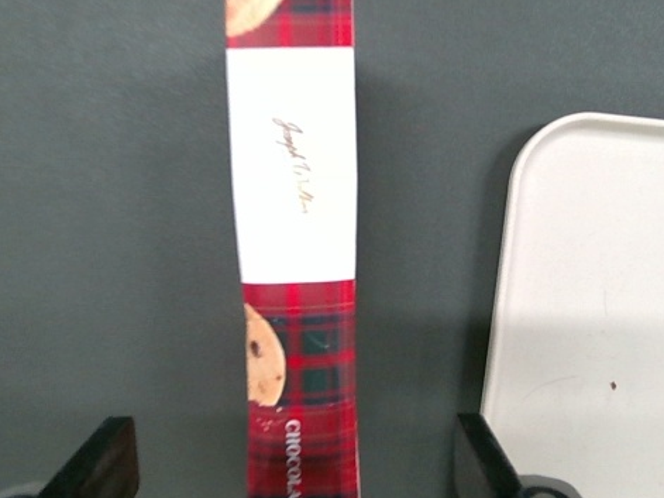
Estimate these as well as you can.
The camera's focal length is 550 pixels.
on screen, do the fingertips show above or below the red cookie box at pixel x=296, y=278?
below
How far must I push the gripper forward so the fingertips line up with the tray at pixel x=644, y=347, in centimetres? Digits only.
10.3
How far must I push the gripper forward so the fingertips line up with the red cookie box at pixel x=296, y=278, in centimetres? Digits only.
1.1
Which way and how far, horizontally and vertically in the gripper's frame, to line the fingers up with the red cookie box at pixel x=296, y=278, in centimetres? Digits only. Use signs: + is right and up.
(0.2, 4.0)
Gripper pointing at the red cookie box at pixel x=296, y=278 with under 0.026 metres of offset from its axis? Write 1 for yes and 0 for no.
0
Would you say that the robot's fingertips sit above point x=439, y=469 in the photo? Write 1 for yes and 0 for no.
1
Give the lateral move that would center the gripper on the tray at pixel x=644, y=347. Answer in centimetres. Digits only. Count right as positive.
16.8
